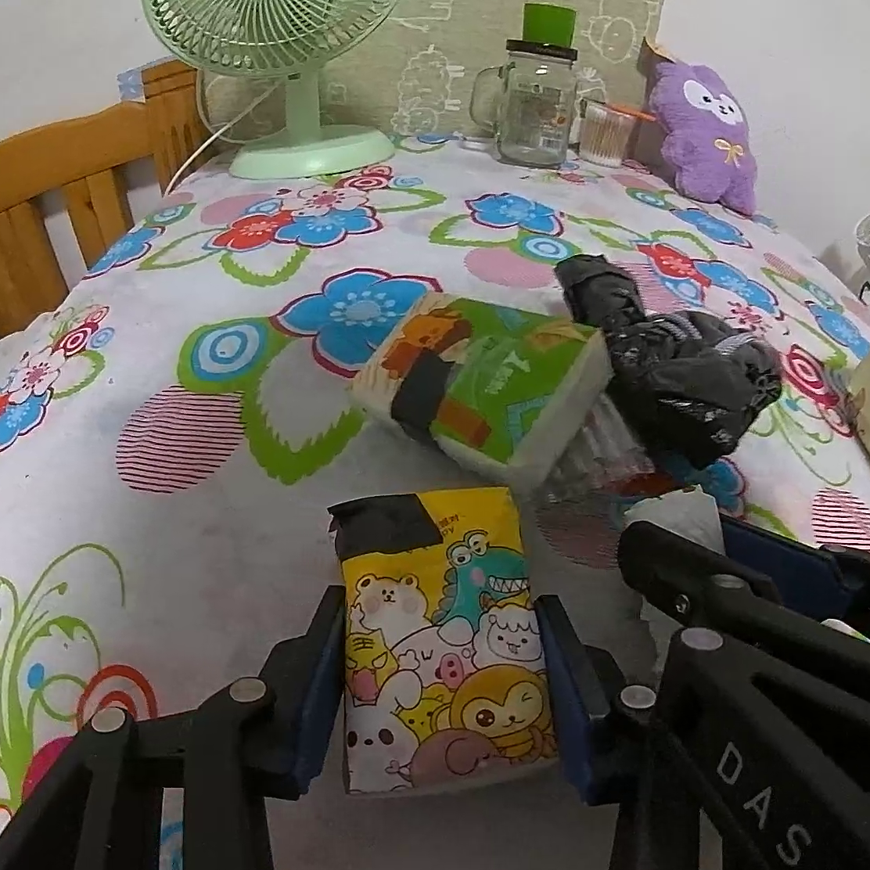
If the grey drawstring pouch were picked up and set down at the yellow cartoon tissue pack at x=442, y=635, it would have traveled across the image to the left.
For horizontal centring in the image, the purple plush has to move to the left.
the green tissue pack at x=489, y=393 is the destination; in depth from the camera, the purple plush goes closer
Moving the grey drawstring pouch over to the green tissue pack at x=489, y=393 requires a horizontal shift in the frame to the left.
